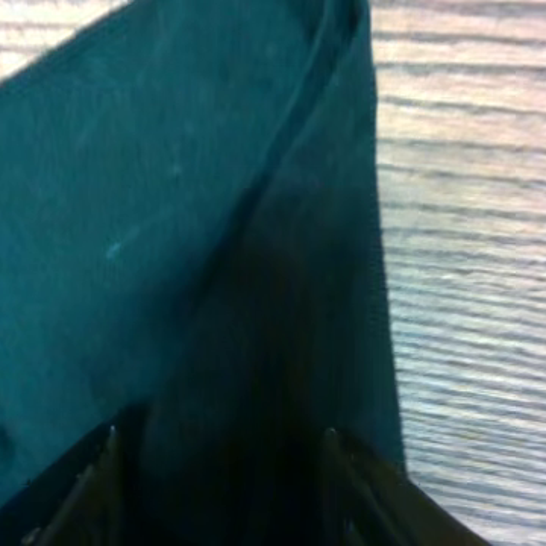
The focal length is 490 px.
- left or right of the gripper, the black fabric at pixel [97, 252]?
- The black fabric at pixel [97, 252]? left.
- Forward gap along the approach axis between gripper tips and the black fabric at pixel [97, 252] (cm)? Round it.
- 3 cm in the pointing direction.
